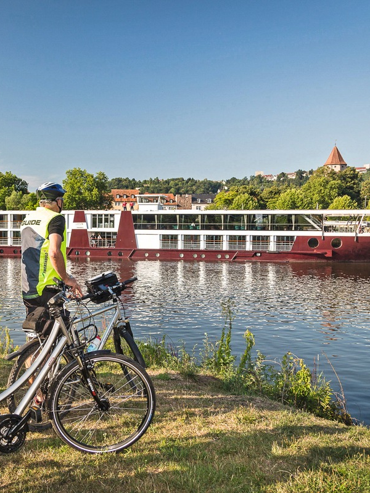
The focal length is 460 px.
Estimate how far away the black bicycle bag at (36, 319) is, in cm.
470.7
